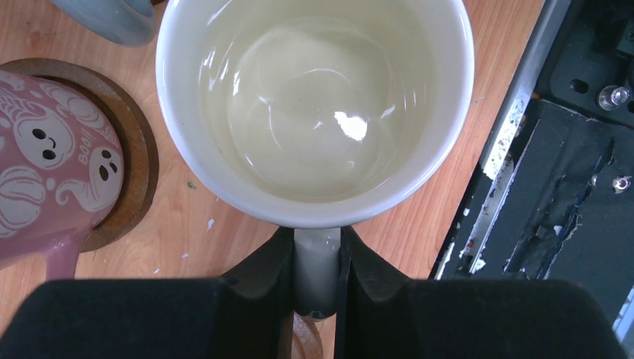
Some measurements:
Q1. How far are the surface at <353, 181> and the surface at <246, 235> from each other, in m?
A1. 0.093 m.

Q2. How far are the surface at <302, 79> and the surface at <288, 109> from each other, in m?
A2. 0.014 m.

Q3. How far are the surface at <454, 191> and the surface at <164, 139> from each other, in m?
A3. 0.174 m.

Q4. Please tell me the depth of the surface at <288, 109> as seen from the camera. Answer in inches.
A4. 5.3 in.

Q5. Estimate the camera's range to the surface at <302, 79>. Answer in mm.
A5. 134 mm.

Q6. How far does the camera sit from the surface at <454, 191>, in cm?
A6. 19.2 cm.

